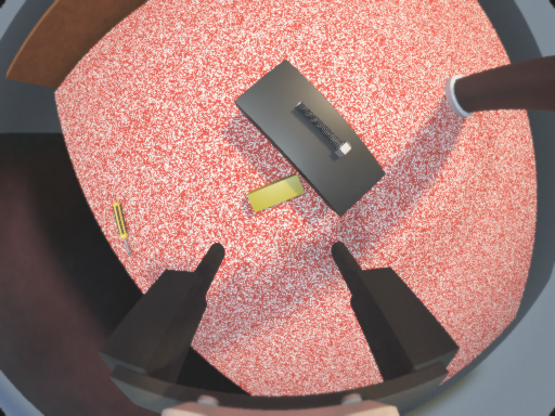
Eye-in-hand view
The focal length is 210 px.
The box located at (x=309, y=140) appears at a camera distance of 241 mm.
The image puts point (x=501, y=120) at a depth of 292 mm.
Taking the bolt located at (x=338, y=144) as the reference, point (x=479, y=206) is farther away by 110 mm.
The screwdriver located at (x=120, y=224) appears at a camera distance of 308 mm.
